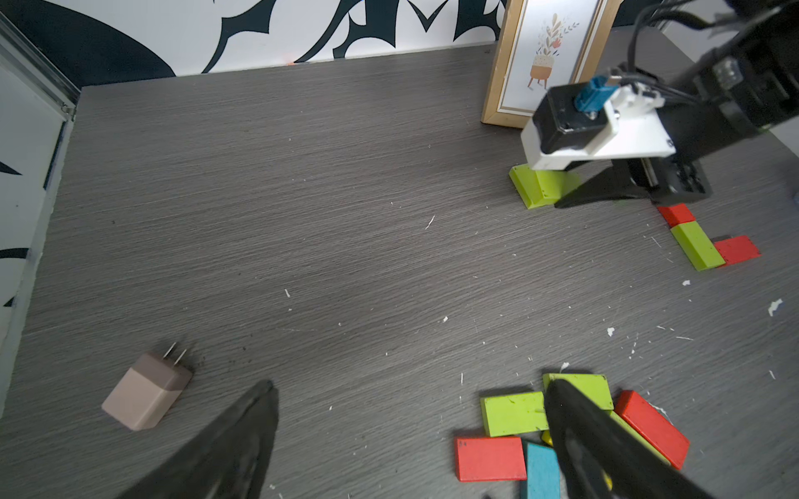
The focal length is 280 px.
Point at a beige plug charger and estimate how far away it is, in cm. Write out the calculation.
Location: (154, 381)
Endpoints: (129, 368), (173, 401)
Apparent size = sqrt((173 - 129)^2 + (401 - 368)^2) = 55 px
Real size: about 4.5 cm
Depth = focal length * real size / apparent size = 280 * 4.5 / 55 = 22.9 cm
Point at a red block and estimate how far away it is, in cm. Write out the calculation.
Location: (489, 460)
Endpoints: (456, 460), (523, 458)
Apparent size = sqrt((523 - 456)^2 + (460 - 458)^2) = 67 px
Real size: about 6.0 cm
Depth = focal length * real size / apparent size = 280 * 6.0 / 67 = 25.1 cm
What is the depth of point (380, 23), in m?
0.477
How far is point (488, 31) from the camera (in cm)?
54.7
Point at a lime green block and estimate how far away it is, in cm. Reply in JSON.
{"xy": [697, 246], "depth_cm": 35.8}
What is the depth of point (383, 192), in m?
0.372
